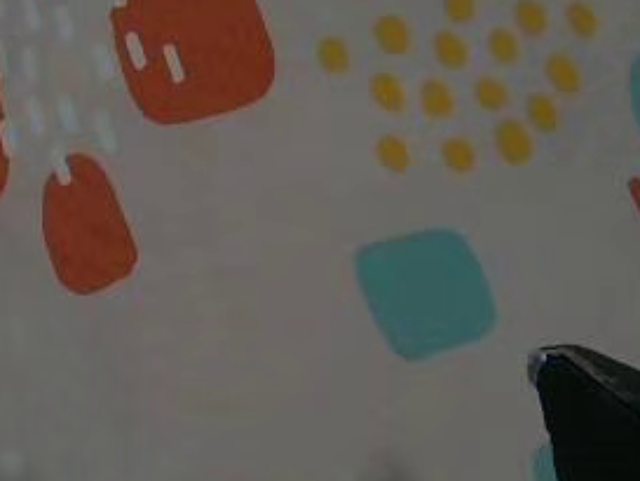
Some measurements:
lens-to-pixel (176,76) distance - 20.7 cm
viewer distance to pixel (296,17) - 21.0 cm
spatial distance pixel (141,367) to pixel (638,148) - 11.8 cm
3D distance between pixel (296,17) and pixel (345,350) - 7.3 cm
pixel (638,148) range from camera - 21.9 cm
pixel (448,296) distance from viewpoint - 20.3 cm
